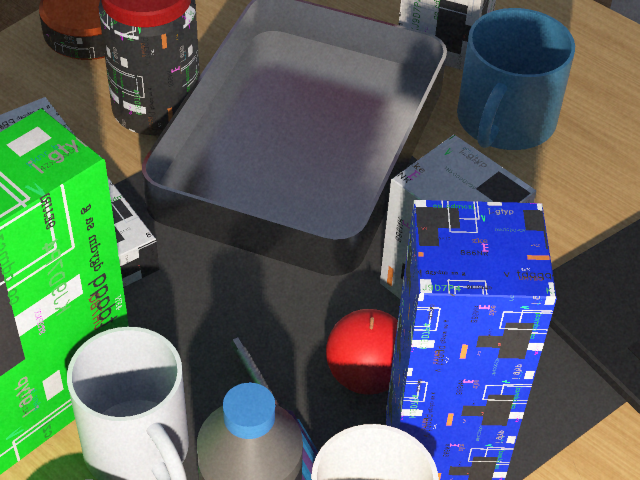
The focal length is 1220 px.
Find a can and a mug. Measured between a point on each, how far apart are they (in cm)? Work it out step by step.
Can: at (72, 28), depth ~ 107.3 cm
Mug: at (513, 96), depth ~ 99.6 cm
Difference in the image plane ~ 38.1 cm
Depth difference = 107.3 - 99.6 = 7.7 cm
Distance = sqrt(difference in the image plane**2 + depth difference**2) = sqrt(38.1**2 + 7.7**2) = 38.9 cm
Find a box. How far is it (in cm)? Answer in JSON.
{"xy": [470, 331], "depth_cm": 67.4}
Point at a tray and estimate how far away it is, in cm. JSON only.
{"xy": [296, 134], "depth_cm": 103.8}
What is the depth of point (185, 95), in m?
1.01
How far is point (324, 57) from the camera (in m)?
1.10
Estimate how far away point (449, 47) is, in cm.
109.2
